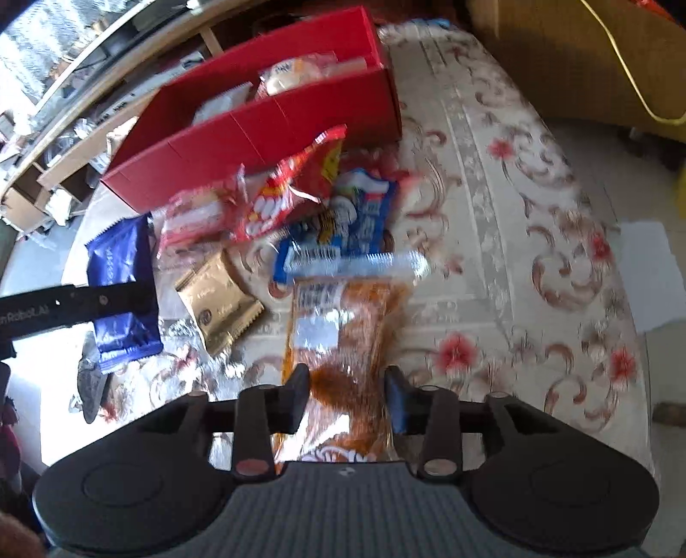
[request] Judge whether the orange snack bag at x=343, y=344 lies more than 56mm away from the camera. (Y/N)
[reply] Y
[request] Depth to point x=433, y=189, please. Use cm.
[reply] 20.6cm
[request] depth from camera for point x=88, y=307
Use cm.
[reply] 11.5cm
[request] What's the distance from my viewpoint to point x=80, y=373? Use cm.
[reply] 21.3cm
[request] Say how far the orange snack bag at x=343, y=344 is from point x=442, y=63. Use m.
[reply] 0.313m
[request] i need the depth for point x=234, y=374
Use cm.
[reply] 19.6cm
